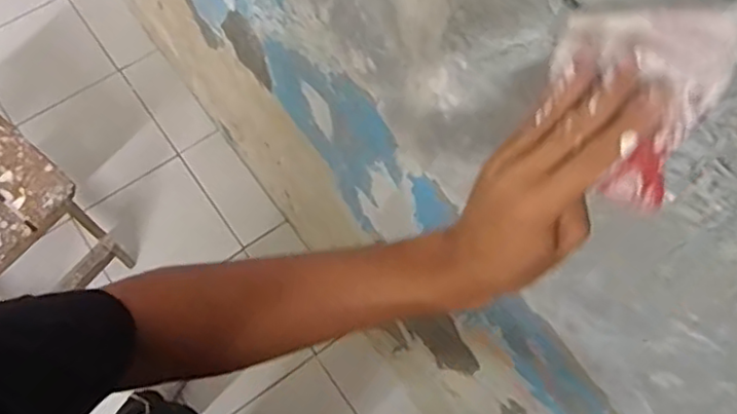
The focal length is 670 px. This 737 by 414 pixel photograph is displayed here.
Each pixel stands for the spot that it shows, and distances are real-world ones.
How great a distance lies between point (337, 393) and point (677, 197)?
1130mm

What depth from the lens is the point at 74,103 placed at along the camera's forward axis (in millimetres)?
1699

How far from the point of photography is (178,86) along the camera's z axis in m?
1.72

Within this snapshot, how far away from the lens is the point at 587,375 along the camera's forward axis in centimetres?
80.4

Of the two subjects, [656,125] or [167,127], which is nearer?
[656,125]

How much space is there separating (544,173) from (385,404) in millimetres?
1199

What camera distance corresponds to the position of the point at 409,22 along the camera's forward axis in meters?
0.66

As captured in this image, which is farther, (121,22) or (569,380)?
(121,22)

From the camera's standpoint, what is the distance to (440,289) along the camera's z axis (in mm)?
449

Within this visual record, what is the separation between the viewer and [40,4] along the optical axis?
178.9 cm

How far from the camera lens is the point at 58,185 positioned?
109.0 centimetres

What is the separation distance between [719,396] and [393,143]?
0.44m

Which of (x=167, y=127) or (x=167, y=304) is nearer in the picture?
(x=167, y=304)

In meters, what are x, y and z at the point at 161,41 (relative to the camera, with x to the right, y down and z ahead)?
(-0.495, -0.396, 1.554)

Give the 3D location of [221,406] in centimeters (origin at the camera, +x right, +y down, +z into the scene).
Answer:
(-32.9, 44.3, 149.3)

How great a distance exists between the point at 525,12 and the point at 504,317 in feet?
1.57

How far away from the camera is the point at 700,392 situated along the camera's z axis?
2.074 feet

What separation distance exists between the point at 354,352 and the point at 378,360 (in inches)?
2.42

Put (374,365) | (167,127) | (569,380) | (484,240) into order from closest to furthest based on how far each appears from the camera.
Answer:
(484,240)
(569,380)
(374,365)
(167,127)

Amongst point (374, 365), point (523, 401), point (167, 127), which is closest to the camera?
point (523, 401)

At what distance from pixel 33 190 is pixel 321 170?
607 millimetres

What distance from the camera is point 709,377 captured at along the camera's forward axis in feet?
1.99

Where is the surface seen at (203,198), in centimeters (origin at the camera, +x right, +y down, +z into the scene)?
(-41.8, -2.1, 166.5)
